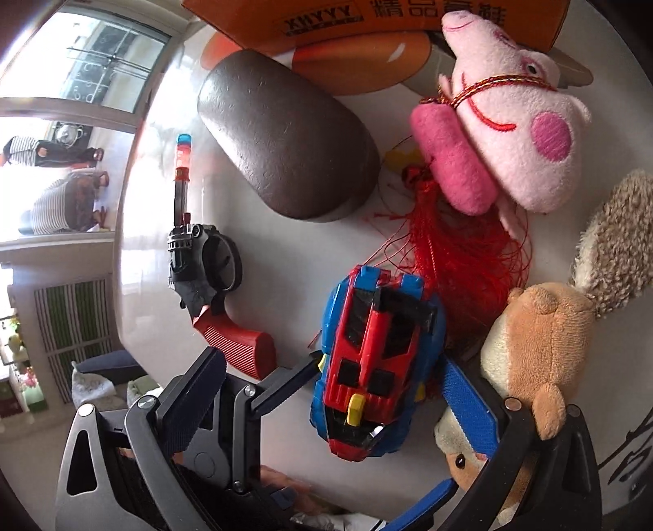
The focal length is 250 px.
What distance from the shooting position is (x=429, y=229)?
11.9cm

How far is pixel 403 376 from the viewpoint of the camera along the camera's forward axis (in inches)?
3.70

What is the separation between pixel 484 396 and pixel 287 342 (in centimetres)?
12.6

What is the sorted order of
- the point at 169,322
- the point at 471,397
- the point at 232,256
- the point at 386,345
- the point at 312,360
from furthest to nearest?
1. the point at 169,322
2. the point at 232,256
3. the point at 312,360
4. the point at 386,345
5. the point at 471,397

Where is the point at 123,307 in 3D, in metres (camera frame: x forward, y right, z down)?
(0.271, -0.288, 0.045)

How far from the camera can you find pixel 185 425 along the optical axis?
67 millimetres

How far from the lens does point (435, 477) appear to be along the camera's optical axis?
12.8 cm

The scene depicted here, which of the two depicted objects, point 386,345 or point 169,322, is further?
point 169,322

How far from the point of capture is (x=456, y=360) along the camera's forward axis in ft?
0.310

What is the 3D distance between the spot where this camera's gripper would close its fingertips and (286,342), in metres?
0.046

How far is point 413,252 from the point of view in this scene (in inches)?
5.02

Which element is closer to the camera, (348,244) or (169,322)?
(348,244)

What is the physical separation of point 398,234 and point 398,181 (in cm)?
3.0

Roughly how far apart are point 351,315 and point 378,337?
0.59 inches

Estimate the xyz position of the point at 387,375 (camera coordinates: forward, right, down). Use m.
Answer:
(0.094, 0.025, 0.040)

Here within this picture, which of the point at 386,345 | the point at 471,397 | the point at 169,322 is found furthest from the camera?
the point at 169,322

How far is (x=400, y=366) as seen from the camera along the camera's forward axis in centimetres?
9.4

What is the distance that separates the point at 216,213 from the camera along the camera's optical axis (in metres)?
0.179

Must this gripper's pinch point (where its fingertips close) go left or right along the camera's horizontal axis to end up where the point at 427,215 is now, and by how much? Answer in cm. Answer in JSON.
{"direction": "right", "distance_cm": 5.0}

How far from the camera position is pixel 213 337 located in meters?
0.166

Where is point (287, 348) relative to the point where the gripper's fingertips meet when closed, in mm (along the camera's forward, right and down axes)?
(36, -27, 12)

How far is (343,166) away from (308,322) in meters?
0.095

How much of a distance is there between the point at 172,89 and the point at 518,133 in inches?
12.68

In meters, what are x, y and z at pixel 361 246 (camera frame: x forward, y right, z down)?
(0.140, 0.020, -0.017)

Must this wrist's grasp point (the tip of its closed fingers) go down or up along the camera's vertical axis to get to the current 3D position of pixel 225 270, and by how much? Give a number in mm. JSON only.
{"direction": "up", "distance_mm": 41}

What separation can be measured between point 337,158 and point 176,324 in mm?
213
